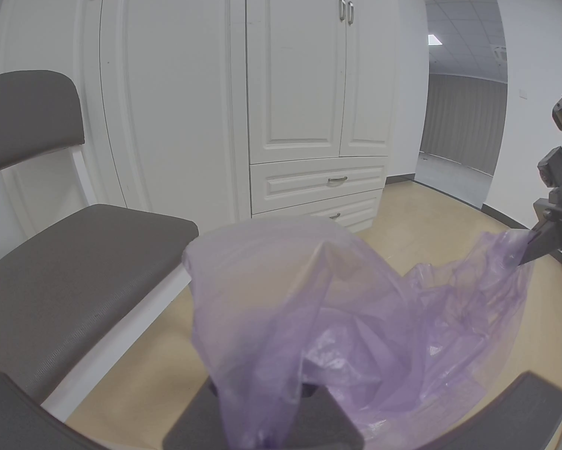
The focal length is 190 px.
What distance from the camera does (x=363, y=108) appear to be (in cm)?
71.8

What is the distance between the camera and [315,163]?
28.45 inches

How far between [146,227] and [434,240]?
56.82 inches

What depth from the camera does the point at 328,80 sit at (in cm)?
59.1

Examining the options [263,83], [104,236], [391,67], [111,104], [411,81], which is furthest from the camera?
[411,81]

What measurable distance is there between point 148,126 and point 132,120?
0.046 meters

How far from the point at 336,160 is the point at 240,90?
47.1 cm

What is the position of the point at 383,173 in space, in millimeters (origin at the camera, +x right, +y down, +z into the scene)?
(559, -277, 970)

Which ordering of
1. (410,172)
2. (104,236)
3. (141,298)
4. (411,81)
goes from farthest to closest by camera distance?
(410,172), (411,81), (104,236), (141,298)

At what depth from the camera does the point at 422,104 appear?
1.757 meters

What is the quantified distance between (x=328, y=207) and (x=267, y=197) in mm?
326

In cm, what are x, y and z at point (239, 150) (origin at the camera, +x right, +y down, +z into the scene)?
(-12.5, -23.1, 56.4)

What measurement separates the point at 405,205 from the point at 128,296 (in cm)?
185.1

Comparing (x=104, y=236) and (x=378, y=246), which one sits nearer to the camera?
(x=104, y=236)

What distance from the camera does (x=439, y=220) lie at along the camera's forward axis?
4.290 feet

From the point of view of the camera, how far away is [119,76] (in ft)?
0.991

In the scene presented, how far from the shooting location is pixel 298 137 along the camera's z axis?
2.105ft

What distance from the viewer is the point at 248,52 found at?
1.411 feet

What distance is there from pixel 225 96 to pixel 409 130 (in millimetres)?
2199

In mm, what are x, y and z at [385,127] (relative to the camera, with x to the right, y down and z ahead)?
(524, -476, 833)

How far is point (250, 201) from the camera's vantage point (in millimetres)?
665

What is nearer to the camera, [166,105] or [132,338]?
[132,338]

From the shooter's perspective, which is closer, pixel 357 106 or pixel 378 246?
pixel 357 106
